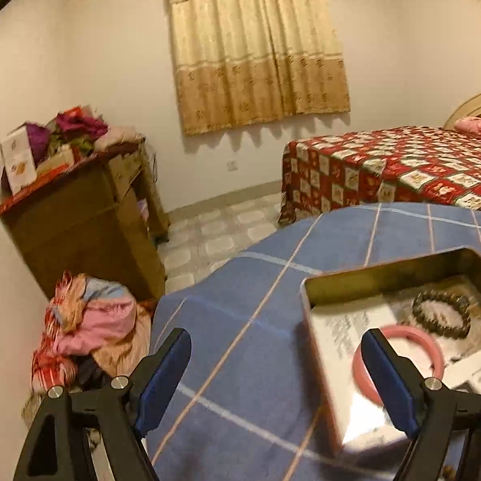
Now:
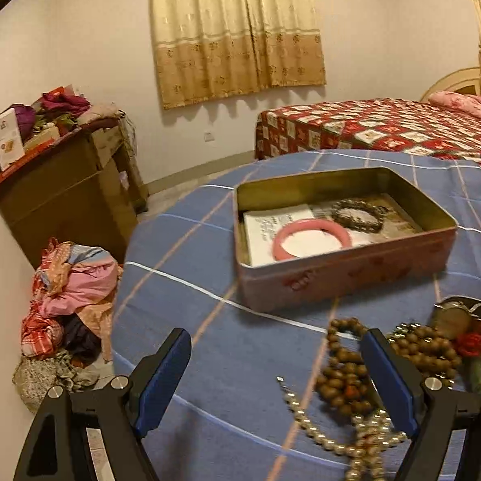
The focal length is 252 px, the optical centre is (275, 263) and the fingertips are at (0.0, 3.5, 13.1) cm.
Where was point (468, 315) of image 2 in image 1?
out of view
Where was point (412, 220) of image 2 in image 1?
out of view
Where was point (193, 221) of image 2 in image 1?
[242, 319]
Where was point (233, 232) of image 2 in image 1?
[297, 339]
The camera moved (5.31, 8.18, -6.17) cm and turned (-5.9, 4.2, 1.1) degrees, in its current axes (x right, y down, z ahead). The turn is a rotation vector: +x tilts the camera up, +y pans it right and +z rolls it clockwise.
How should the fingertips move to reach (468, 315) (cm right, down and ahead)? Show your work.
Same point in image 1: out of view, so can't triangulate
Depth ≈ 14.1 cm
Right of the camera ≈ 14.2 cm
Down from the camera ≈ 3.8 cm
From the fingertips = (right, down, depth) - fingertips = (14.2, 3.8, 14.1) - (0.0, 3.5, 13.1) = (14.2, 0.3, 1.0) cm
Would closing now pinch that exact spot? no
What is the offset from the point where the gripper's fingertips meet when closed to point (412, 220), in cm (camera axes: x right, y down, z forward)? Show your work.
Same point in image 1: out of view, so can't triangulate
Depth ≈ 26.4 cm
Right of the camera ≈ 16.3 cm
Down from the camera ≈ -5.0 cm
From the fingertips = (right, down, depth) - fingertips = (16.3, -5.0, 26.4) - (0.0, 3.5, 13.1) = (16.3, -8.5, 13.3) cm
Would closing now pinch that exact spot? no
